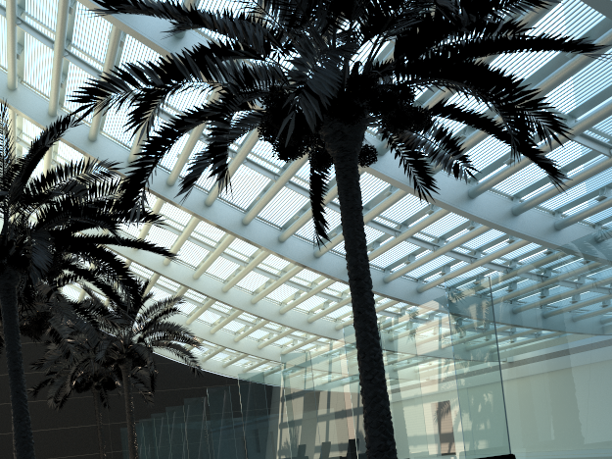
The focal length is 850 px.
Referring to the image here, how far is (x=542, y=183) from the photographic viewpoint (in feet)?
51.3

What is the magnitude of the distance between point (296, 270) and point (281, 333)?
768cm

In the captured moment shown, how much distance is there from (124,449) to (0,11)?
21.1 m

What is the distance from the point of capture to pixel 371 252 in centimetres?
2015

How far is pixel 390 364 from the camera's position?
35.6ft

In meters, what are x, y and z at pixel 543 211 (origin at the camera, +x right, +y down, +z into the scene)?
(4.61, -0.36, 16.68)

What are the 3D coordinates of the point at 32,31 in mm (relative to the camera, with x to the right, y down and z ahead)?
(-5095, -3589, 17485)

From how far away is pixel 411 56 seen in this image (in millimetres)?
8609

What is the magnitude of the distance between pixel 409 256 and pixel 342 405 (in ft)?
28.3

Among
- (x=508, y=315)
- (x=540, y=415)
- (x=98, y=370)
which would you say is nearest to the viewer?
(x=540, y=415)

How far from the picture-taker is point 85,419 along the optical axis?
36410mm

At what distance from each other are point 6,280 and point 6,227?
0.81m

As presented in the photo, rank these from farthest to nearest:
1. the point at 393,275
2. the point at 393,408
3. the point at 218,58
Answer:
the point at 393,275, the point at 393,408, the point at 218,58

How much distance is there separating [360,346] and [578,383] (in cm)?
228

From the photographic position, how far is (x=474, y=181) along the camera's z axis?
1613cm

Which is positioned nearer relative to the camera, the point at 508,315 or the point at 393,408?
the point at 508,315

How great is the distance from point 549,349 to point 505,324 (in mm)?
762

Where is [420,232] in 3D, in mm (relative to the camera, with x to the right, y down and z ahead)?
(2527, 73, 19067)

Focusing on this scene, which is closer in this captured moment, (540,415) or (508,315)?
(540,415)

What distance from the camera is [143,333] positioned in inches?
1058

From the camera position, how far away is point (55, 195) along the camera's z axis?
41.3 ft

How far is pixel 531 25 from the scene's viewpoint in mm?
11267

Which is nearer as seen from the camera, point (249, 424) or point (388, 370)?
point (388, 370)
